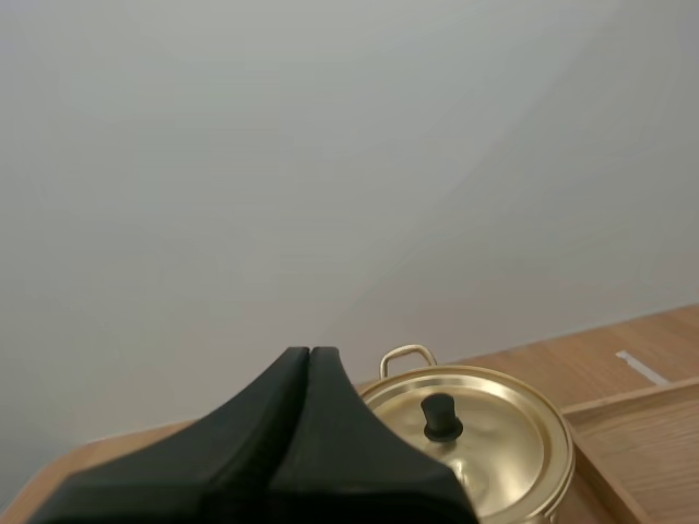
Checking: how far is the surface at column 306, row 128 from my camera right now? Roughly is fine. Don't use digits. four hundred eighteen millimetres
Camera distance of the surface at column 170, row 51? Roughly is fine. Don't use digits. three hundred eighty-five millimetres
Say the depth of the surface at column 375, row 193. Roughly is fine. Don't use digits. four hundred forty-five millimetres
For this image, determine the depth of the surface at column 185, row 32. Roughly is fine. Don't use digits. three hundred eighty-one millimetres
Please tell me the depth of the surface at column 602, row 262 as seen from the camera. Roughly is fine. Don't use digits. four hundred ninety-seven millimetres
